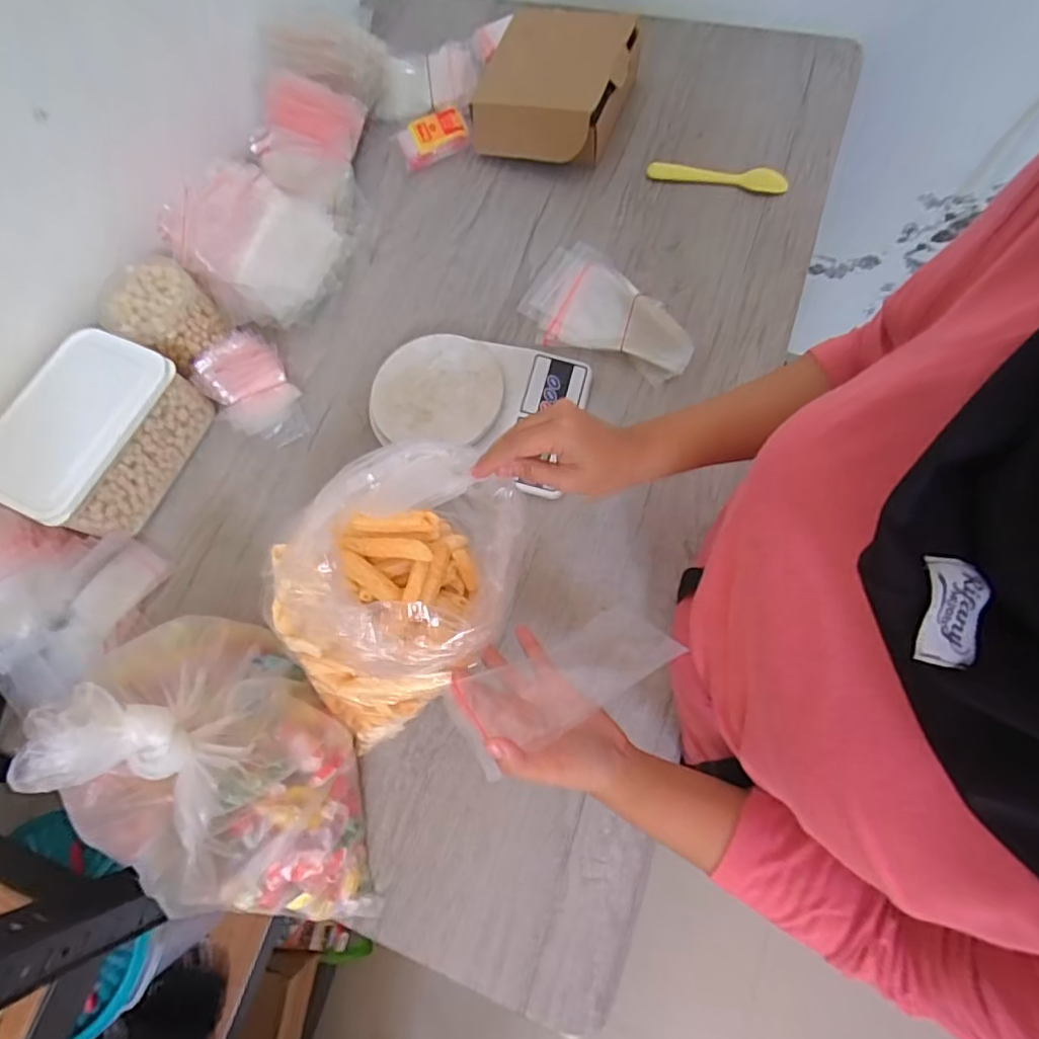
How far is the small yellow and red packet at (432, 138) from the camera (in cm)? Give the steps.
Endpoints: (401, 149), (467, 122)
Real span ~ 8.8 cm
Span in pixels = sqrt((467 - 401)**2 + (149 - 122)**2) = 71 px
Focal length ~ 560 px
Distance from the camera = focal length * real span / span in pixels = 560 * 8.8 / 71 = 69.4 cm
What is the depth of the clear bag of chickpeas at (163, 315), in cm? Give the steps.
Endpoints: (120, 272), (204, 352)
Real span ~ 12.3 cm
Span in pixels = sqrt((204 - 120)**2 + (352 - 272)**2) = 116 px
Distance from the camera = focal length * real span / span in pixels = 560 * 12.3 / 116 = 59.4 cm
